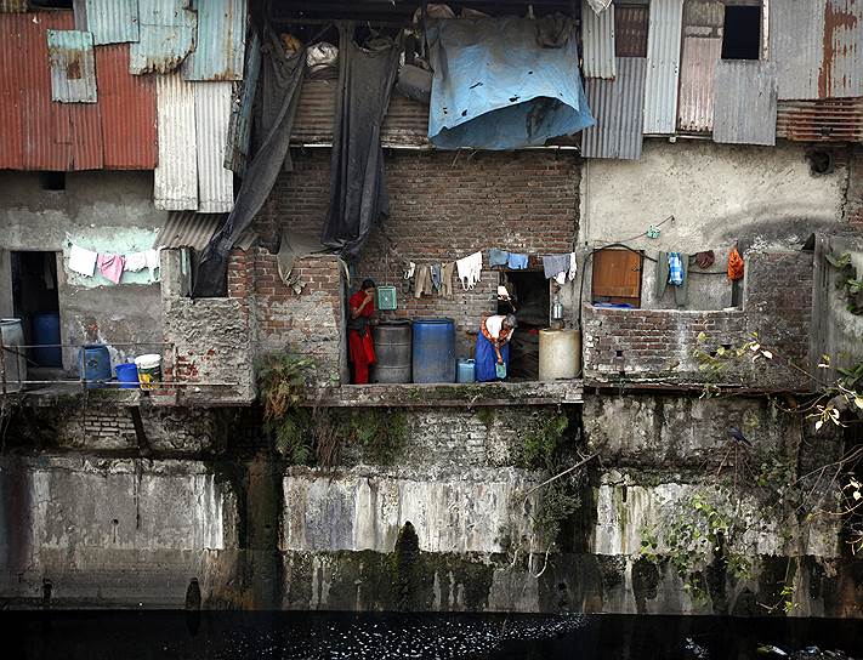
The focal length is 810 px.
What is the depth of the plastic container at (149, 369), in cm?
882.0
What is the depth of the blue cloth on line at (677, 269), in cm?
950.0
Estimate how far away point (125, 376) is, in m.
8.98
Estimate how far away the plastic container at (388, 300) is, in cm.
980.5
